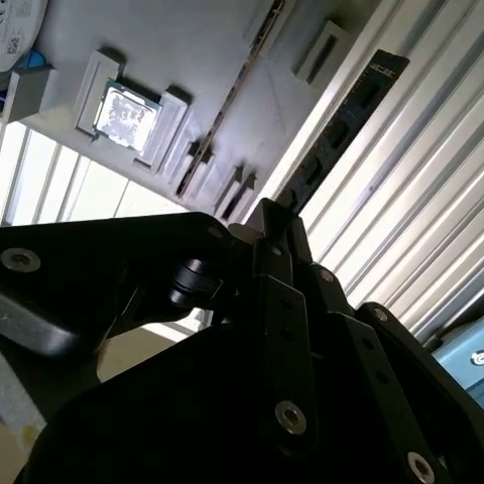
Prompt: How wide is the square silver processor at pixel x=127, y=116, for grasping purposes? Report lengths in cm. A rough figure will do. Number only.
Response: 4

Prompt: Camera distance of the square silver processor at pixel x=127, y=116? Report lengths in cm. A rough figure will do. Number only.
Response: 26

